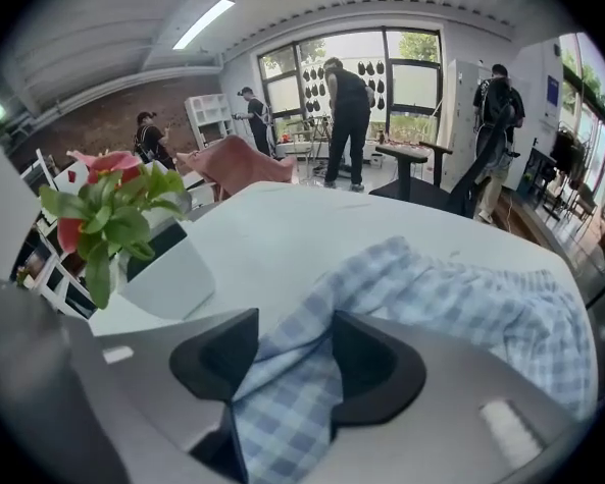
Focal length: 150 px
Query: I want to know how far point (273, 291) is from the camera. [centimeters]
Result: 13.4 centimeters
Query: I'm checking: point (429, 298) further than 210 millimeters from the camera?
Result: no
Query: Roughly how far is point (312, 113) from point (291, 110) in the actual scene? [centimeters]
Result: 52.3 centimeters
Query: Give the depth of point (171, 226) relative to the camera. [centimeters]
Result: 9.0 centimeters
